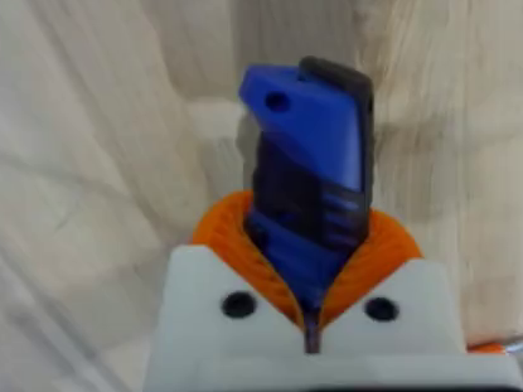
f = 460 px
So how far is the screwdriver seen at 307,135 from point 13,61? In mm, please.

Around 150 mm.

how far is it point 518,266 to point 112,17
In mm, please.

Roughly 306 mm in a straight line.

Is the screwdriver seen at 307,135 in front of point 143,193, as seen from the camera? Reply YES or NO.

YES.

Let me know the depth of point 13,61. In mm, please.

222 mm, roughly.

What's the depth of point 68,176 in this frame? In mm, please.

Roughly 256 mm.

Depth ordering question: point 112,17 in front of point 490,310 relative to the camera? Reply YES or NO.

YES.

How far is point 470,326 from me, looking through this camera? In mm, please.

The camera is 356 mm from point 470,326.

